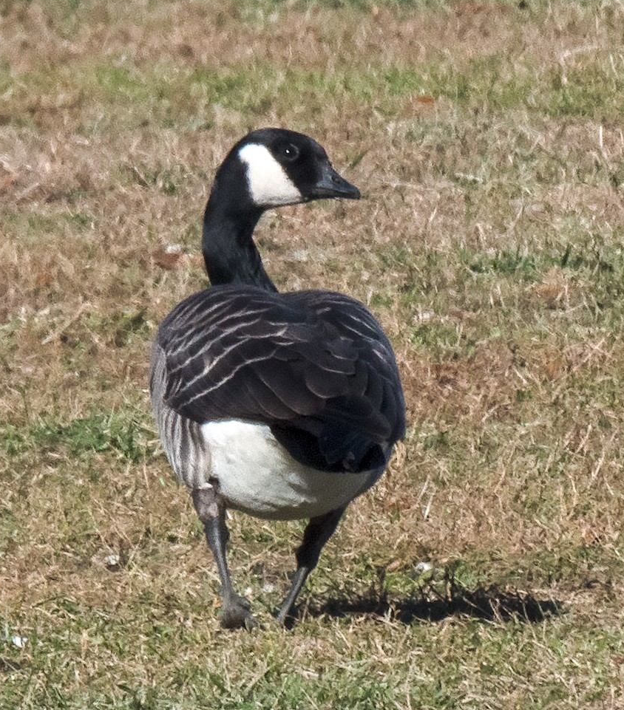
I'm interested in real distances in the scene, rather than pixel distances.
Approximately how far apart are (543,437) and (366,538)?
183cm

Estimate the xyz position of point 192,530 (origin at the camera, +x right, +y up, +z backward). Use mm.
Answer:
(-474, -698, -12609)

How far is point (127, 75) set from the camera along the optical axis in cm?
2434

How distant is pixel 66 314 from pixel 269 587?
5.23m

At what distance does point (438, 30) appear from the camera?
84.0 ft

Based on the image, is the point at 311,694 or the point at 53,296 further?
the point at 53,296

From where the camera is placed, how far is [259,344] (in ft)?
33.4

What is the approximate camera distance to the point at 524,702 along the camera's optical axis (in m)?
9.37

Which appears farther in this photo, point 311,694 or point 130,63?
point 130,63

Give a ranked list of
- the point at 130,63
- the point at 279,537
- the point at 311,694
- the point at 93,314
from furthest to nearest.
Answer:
the point at 130,63 → the point at 93,314 → the point at 279,537 → the point at 311,694

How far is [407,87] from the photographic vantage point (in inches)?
908

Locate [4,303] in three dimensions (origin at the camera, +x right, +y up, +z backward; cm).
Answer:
(-168, 28, -1743)

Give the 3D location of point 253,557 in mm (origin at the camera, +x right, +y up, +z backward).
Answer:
(-230, -791, -12414)

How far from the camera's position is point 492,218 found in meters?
18.6

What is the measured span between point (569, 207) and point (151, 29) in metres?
8.63

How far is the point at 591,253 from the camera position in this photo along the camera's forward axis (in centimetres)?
1743

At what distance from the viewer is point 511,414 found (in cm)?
1449

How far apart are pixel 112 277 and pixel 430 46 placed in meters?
7.81

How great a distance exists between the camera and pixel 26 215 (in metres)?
19.6

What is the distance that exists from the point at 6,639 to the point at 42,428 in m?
3.94

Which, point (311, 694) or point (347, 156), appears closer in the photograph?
point (311, 694)

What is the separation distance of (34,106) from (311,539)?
12.7 metres

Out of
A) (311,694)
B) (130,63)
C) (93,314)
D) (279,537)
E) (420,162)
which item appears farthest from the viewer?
(130,63)
